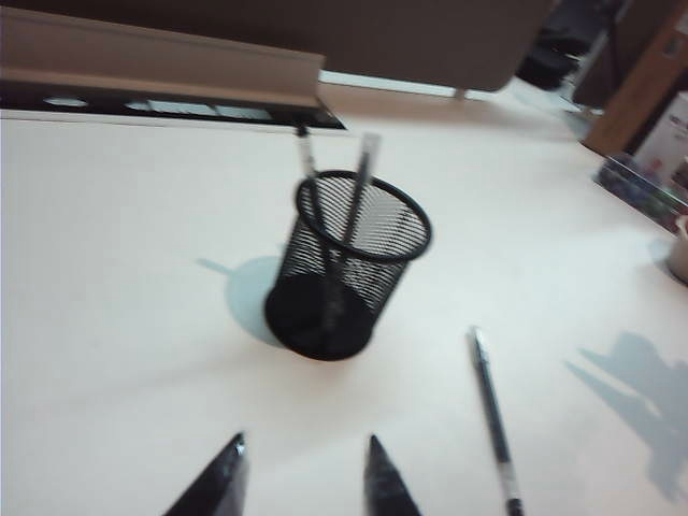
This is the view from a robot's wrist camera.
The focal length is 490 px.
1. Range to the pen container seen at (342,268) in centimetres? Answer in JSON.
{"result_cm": 28.1}
